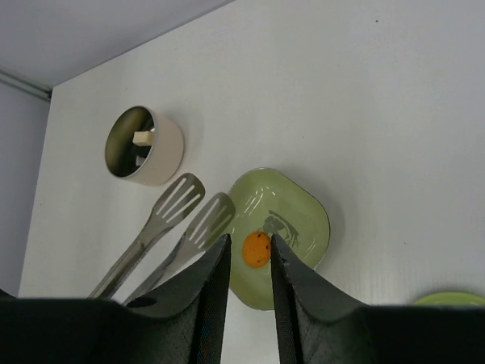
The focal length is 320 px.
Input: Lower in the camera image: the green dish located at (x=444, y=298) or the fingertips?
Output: The green dish located at (x=444, y=298) is lower in the camera image.
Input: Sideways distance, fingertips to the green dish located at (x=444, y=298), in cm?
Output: I'd say 17.5 cm to the right.
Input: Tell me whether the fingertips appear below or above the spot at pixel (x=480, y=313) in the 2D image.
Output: The fingertips appear above the spot at pixel (x=480, y=313) in the 2D image.
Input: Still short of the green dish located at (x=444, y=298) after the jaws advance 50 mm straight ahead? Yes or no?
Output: No.
